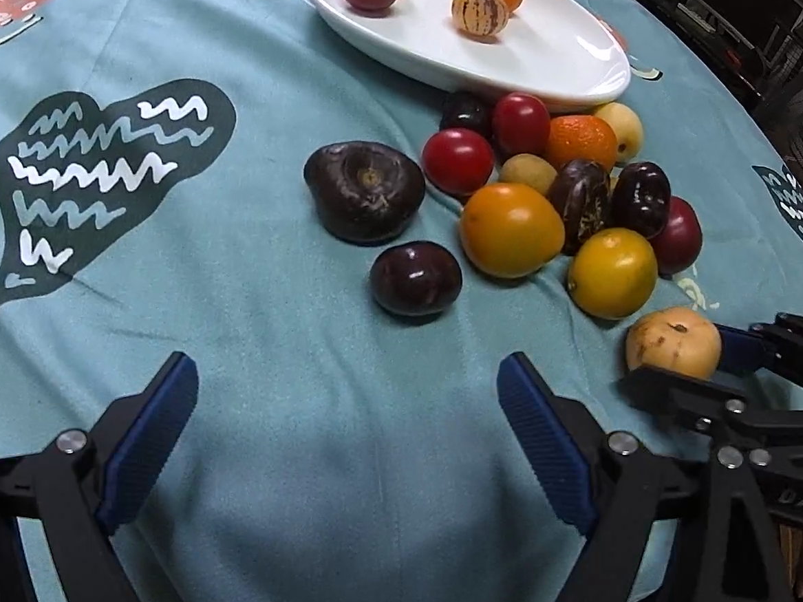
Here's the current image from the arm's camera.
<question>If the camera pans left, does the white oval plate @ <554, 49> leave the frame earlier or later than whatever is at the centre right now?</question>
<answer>earlier</answer>
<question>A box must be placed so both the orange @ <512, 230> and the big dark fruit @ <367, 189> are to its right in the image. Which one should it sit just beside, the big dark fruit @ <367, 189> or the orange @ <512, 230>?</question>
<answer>the big dark fruit</answer>
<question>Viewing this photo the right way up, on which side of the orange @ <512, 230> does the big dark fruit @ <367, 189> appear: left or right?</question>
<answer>left</answer>
